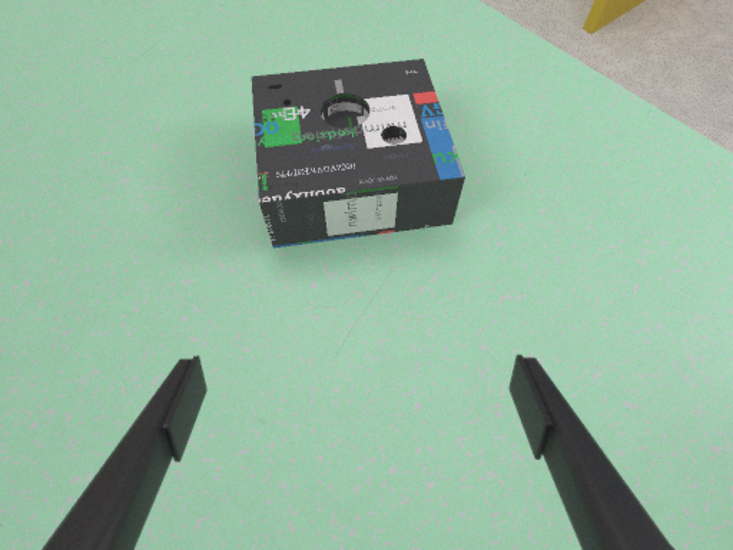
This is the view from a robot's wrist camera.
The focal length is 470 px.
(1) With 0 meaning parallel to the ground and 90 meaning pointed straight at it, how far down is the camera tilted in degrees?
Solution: 60
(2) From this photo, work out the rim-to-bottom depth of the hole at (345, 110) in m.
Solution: 0.017
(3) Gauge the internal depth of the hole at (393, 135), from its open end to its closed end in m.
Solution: 0.012
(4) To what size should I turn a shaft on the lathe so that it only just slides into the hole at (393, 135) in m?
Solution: 0.019
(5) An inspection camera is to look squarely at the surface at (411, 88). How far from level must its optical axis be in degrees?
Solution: 90
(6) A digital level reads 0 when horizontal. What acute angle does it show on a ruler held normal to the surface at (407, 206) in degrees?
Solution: 0
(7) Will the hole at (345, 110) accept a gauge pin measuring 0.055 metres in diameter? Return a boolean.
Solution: False
